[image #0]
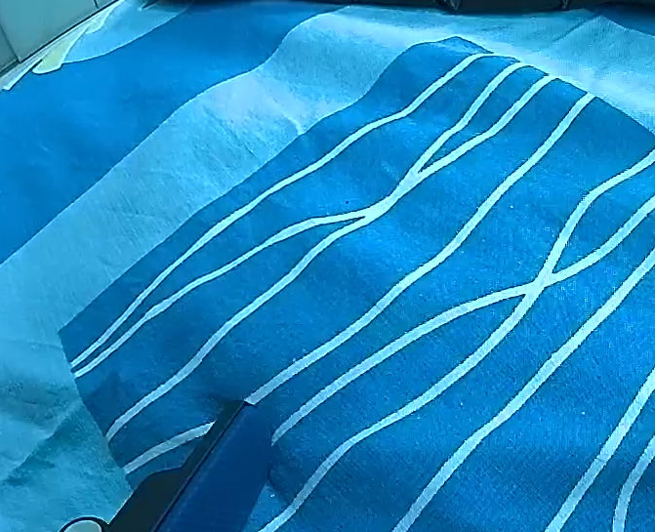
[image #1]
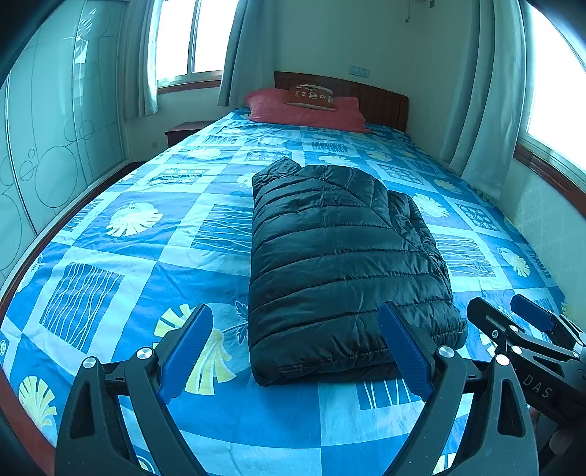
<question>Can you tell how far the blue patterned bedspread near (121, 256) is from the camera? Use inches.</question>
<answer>11.7</answer>
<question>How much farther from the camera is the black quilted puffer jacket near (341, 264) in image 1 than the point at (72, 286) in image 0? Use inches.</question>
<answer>2.7</answer>
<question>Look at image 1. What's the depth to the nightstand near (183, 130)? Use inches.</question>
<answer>58.0</answer>
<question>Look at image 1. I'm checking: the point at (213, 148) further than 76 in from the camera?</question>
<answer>no</answer>
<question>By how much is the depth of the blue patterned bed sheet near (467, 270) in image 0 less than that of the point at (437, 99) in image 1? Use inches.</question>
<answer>37.5</answer>
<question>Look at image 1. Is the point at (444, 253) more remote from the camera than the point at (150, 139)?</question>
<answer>no</answer>
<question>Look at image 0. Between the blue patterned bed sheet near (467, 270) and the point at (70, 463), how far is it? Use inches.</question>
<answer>4.0</answer>
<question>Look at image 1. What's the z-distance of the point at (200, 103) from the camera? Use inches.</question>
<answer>64.1</answer>
